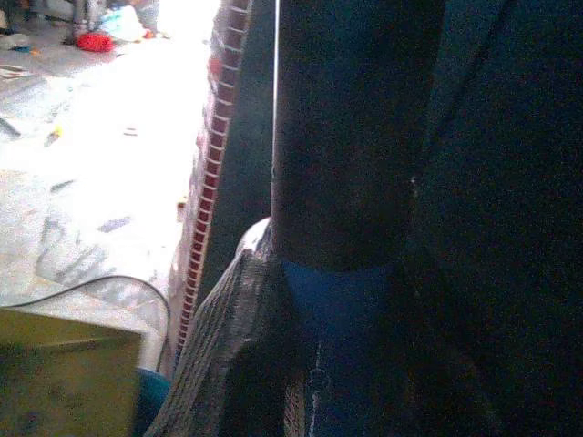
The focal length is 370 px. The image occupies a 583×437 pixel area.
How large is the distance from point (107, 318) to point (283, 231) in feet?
2.856

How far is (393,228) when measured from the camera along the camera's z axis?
63 millimetres

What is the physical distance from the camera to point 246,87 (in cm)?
32.7

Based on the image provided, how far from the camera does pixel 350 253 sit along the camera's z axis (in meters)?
0.063

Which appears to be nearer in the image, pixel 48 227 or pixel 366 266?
pixel 366 266

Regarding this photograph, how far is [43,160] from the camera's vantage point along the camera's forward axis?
1.140 meters

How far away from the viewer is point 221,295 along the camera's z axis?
0.065 m

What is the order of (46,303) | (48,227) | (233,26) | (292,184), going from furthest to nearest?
(48,227) → (46,303) → (233,26) → (292,184)

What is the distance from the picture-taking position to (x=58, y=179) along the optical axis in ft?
3.568

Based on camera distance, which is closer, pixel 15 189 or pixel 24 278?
pixel 24 278

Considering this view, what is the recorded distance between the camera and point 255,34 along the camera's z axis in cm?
30.4

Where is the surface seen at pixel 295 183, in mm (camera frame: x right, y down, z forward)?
(0, -5, 61)

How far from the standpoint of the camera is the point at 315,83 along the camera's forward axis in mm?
57

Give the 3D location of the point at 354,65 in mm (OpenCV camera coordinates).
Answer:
(9, -22, 54)

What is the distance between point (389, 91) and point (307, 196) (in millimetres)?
20

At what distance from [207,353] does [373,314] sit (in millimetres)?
29

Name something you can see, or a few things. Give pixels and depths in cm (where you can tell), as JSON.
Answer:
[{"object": "blue handle", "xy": [341, 354], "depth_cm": 7.1}, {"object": "dustpan", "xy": [64, 372]}]
